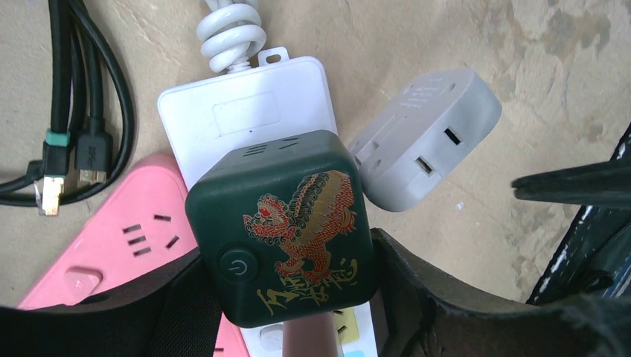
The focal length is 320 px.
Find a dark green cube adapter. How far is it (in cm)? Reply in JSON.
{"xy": [277, 208], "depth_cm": 10.0}
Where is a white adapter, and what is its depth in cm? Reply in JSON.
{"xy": [434, 122], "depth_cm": 10.1}
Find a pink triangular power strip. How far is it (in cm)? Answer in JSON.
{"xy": [137, 234], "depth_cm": 15.6}
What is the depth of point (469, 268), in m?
0.234
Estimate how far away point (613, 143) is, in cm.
22.5
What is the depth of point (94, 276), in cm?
15.3
